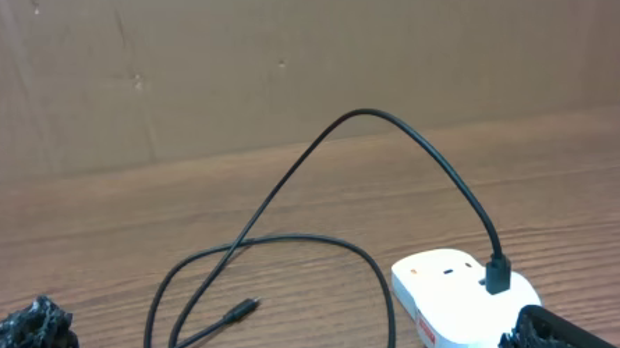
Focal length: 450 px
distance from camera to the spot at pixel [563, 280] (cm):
34.7
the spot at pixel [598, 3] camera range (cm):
57.6
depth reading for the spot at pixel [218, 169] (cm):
58.9
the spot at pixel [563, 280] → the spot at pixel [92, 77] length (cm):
56.8
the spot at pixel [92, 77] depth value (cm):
57.8
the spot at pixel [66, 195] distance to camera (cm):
57.5
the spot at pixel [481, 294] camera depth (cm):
27.0
